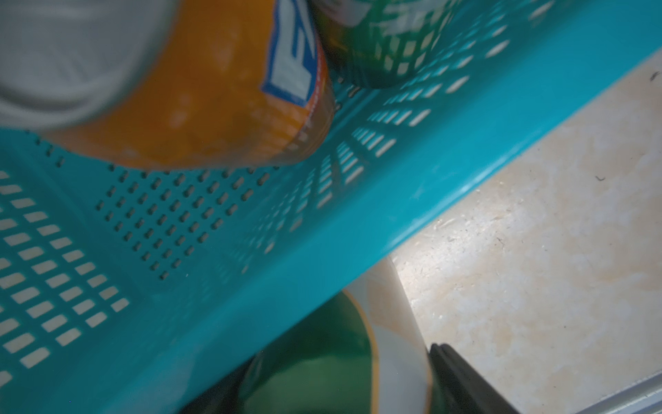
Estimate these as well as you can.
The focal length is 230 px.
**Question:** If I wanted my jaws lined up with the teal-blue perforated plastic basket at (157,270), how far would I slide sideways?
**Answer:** 132 mm left

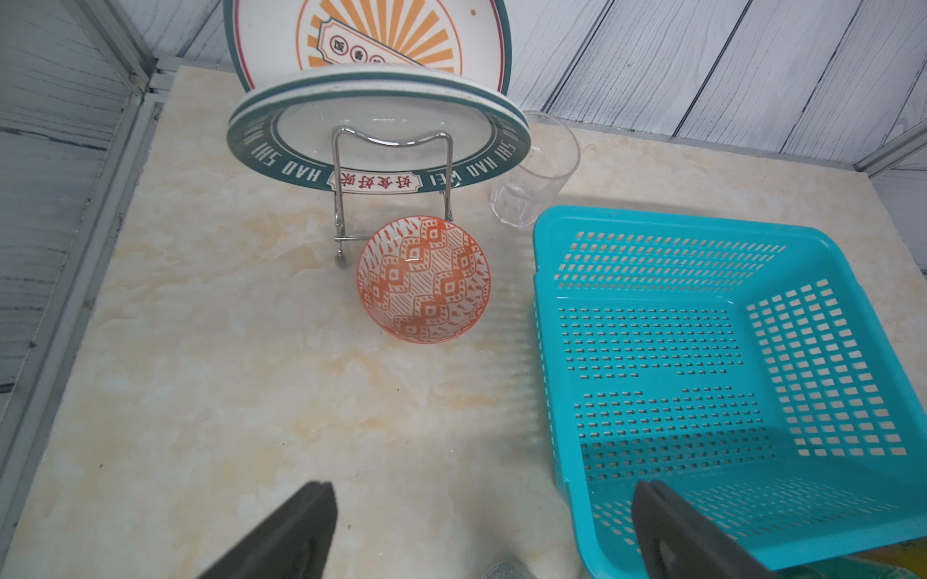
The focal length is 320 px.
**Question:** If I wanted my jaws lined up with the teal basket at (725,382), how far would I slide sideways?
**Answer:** 289 mm right

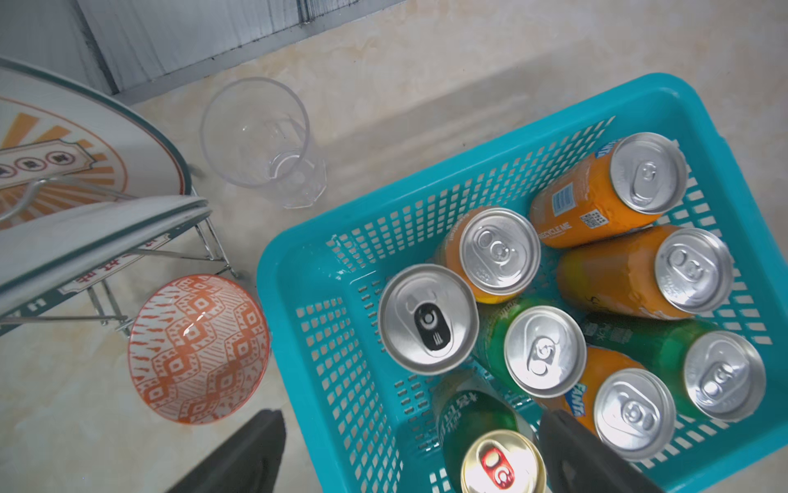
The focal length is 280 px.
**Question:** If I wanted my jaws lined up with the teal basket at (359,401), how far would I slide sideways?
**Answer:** 38 mm left

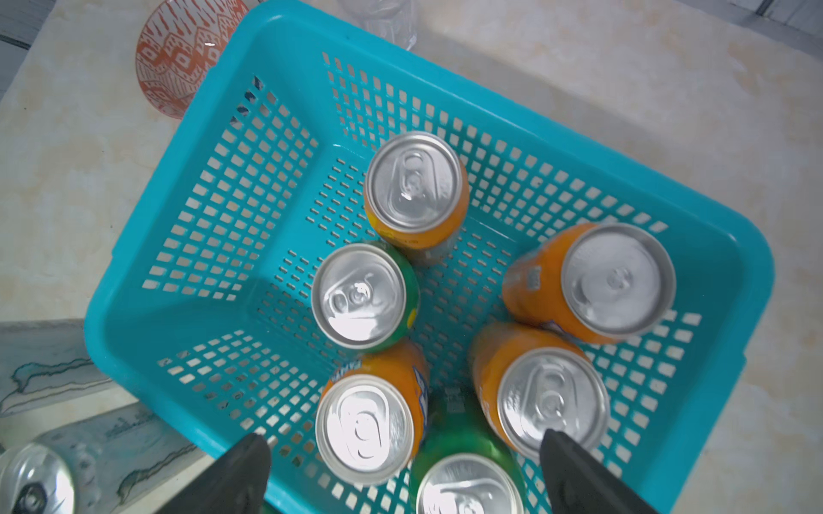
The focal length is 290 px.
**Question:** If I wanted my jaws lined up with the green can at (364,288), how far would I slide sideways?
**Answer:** 25 mm left

